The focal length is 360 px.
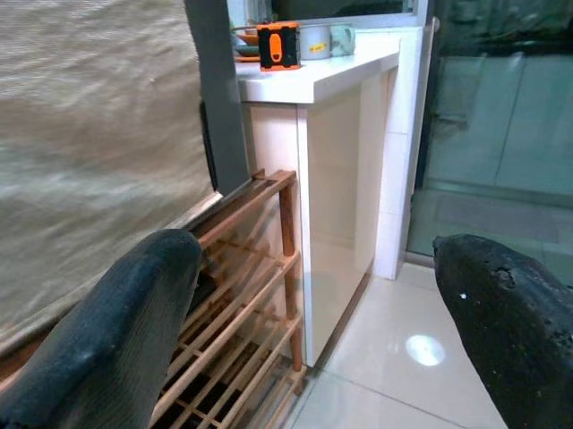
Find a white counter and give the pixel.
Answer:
[313, 80]

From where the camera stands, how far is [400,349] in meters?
0.96

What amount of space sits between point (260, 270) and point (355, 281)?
428 millimetres

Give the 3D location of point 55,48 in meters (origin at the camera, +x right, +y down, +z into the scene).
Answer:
(-0.179, -0.125, 0.278)

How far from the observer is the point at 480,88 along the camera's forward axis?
1.04 m

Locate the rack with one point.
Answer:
[243,268]

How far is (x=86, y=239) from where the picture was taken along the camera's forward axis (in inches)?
12.96

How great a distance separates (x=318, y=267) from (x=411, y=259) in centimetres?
65.0

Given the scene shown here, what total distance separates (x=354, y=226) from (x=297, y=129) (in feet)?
1.29

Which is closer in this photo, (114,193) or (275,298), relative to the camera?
(114,193)

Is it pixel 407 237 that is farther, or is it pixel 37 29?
pixel 407 237

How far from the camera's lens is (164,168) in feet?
1.29

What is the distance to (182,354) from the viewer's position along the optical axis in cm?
52.1

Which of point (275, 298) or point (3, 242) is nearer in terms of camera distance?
point (3, 242)

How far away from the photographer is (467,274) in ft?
0.27

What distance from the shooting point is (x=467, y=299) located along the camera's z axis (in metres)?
0.08

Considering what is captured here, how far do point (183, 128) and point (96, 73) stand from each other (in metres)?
0.11

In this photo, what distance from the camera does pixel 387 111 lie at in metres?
1.00

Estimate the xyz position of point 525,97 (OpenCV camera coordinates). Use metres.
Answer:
(0.668, -0.315, 1.005)
